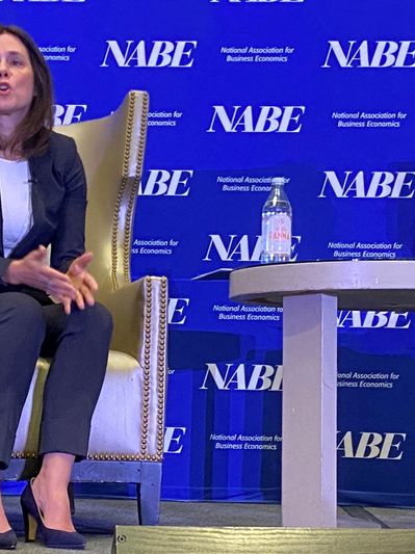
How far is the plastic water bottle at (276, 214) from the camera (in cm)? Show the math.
Edges: (276, 177), (275, 262)
Physical size ≈ 25.9 cm
Size in the image = sqrt((276 - 275)^2 + (262 - 177)^2) = 85 px
Focal length ≈ 1030 px
Depth = focal length * physical size / size in the image = 1030 * 25.9 / 85 = 313.8 cm
